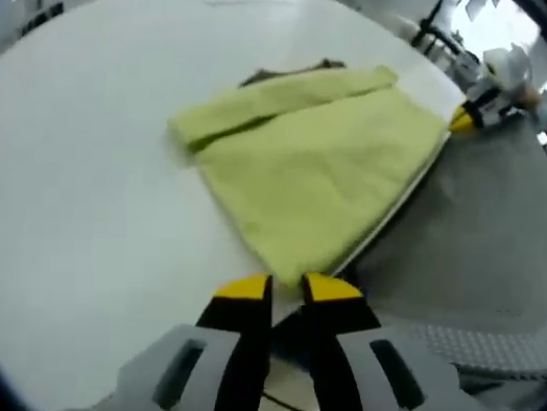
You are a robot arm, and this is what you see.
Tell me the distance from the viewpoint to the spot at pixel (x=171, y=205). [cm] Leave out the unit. 14.8
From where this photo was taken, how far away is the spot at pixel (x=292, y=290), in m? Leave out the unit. 0.138
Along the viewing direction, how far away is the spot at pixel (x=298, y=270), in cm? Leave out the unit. 12.5
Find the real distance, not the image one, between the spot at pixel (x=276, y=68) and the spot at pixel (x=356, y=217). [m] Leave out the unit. 0.218
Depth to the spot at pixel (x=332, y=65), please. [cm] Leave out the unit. 27.6
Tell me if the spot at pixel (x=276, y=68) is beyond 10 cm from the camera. yes
